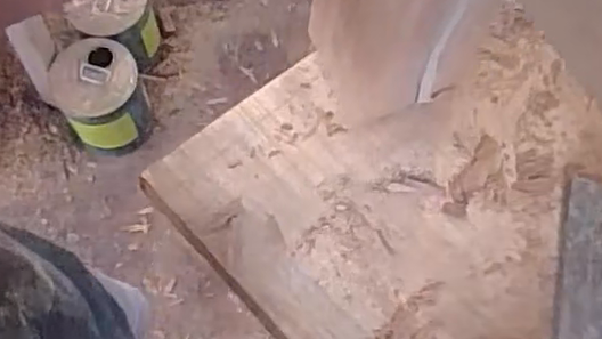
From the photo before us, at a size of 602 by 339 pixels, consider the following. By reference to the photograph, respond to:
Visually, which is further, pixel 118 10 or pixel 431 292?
pixel 118 10

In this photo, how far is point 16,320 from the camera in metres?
0.331

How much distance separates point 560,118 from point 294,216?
0.242 m

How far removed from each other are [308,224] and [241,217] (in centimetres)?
5.4

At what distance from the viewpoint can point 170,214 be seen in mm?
576

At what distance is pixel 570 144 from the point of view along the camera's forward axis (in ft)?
1.989

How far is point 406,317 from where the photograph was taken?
0.550m

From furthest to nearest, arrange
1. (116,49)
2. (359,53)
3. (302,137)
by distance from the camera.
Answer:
(116,49), (302,137), (359,53)

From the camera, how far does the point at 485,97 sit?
0.618 meters

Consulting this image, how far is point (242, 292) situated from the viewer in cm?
56.1

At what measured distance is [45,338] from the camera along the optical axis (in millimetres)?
344

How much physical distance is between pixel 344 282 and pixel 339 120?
13.9 centimetres

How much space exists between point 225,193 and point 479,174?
210 mm

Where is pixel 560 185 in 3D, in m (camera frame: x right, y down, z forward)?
(0.211, 0.013, 0.588)

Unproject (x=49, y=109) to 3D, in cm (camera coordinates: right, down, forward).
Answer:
(-50.6, -12.2, 142.2)

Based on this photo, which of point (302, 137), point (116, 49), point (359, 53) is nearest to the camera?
point (359, 53)

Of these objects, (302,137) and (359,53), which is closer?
(359,53)

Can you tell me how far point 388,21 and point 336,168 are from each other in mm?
148

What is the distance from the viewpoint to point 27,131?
140.6 cm

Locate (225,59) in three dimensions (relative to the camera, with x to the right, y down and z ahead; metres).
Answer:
(-0.161, -0.232, 1.507)

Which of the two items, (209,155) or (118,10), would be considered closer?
(209,155)

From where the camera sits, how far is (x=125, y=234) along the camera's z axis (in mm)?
1381

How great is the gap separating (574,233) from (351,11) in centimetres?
24.3
